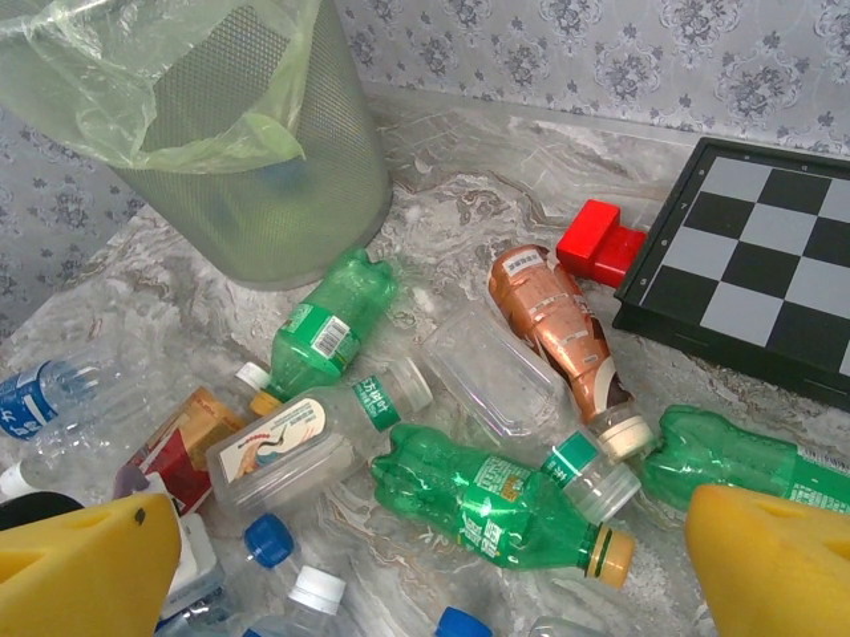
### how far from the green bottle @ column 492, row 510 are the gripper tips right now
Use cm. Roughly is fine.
22 cm

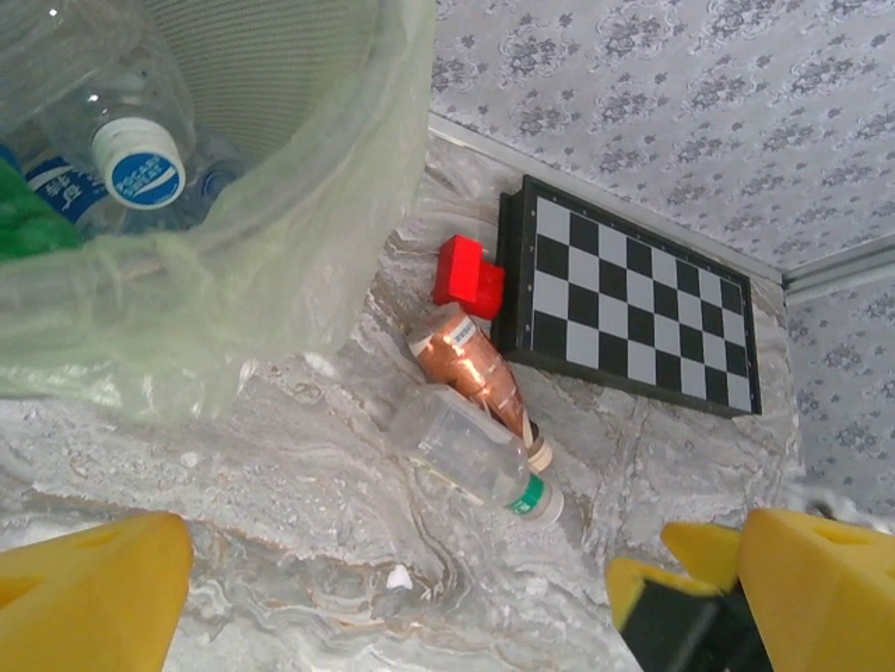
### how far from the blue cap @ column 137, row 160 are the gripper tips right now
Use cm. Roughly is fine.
20 cm

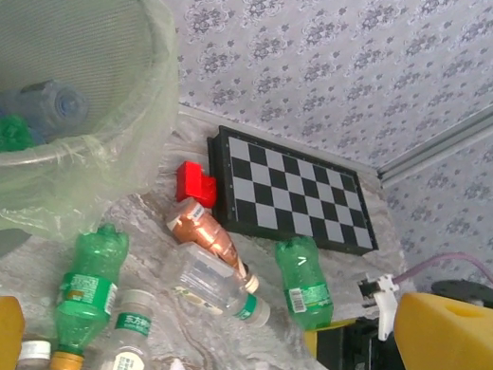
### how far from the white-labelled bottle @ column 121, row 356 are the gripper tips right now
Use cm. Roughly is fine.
33 cm

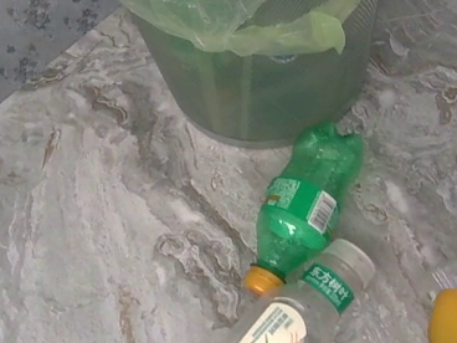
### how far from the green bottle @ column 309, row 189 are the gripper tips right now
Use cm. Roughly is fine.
32 cm

